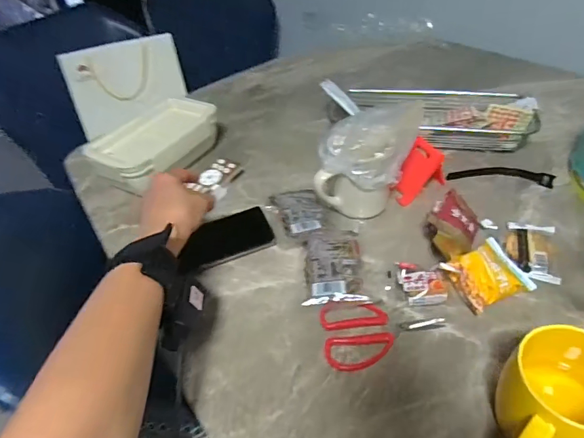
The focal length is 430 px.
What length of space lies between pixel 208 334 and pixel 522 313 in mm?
324

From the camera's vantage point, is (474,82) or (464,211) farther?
(474,82)

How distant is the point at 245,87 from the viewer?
2.828ft

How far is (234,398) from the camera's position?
0.400 meters

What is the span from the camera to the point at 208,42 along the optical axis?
1.300 m

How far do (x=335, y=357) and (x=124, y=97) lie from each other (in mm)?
913

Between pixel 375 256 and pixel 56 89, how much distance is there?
99.4 cm

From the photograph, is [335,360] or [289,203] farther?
[289,203]

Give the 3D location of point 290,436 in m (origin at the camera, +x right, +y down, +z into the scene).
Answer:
(-0.002, 0.188, 0.373)

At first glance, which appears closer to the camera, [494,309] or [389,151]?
[494,309]

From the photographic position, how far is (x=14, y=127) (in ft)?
3.502

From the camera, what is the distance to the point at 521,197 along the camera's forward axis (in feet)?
1.850

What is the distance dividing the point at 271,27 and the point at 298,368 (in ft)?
3.987

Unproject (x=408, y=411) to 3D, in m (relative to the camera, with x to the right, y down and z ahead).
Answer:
(0.103, 0.170, 0.379)

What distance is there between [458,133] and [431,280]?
0.966 feet

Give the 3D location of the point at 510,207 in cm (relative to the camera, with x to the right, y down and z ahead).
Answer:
(28.4, -1.5, 55.1)

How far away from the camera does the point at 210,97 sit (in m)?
0.861

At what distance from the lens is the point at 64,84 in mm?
1107

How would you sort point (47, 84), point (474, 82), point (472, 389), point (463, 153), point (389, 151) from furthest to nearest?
point (47, 84), point (474, 82), point (463, 153), point (389, 151), point (472, 389)

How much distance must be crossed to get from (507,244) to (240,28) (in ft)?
3.659

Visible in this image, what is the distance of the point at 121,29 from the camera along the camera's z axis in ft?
3.831

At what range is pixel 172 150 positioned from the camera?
61.1 cm

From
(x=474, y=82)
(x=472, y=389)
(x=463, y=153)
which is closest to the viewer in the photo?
(x=472, y=389)
